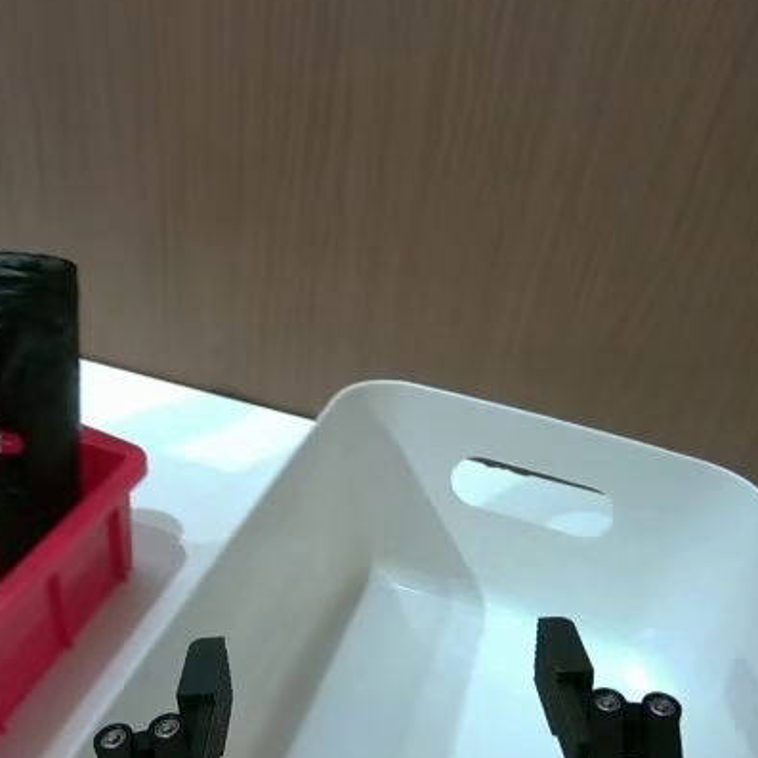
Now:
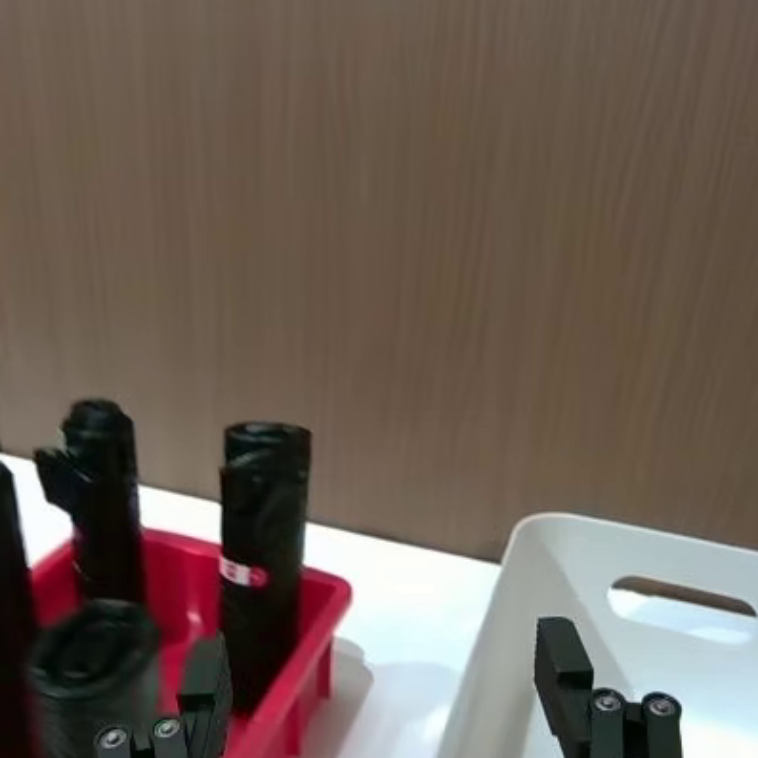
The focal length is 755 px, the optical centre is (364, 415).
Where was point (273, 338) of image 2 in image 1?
[102, 157]
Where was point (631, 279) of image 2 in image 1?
[519, 95]
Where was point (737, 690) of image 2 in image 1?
[589, 587]
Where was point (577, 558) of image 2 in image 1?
[414, 431]
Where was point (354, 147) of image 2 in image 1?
out of view
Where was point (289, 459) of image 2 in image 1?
[42, 300]
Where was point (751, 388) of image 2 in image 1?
[652, 241]
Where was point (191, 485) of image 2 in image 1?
hidden
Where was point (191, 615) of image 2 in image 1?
out of view
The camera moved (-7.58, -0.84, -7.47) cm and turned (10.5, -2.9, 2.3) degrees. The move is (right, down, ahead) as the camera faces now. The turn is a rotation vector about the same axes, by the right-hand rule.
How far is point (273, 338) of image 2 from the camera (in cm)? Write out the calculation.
In image 1: (102, 157)
Lens distortion: small
Corrected for the turn = (102, 157) rotated by (-10.5, 2.9, -2.3) degrees = (147, 316)
Disparity in x = 147 - 273 = -126 px
Pixels from centre = 147 - 364 = -217 px
Depth = (focal length * move right - pixels from centre * move ahead) / disparity = (755 * (-7.58) - (-217) * (-7.47)) / (-126) = (-5722.9 - 1620.99) / (-126) = -7343.89 / (-126) = 58.3 cm
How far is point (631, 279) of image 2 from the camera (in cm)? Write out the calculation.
In image 1: (519, 95)
Lens distortion: small
Corrected for the turn = (519, 95) rotated by (-10.5, 2.9, -2.3) degrees = (539, 239)
Disparity in x = 539 - 631 = -92 px
Pixels from centre = 539 - 364 = 175 px
Depth = (focal length * move right - pixels from centre * move ahead) / disparity = (755 * (-7.58) - 175 * (-7.47)) / (-92) = (-5722.9 - (-1307.25)) / (-92) = -4415.65 / (-92) = 48.0 cm
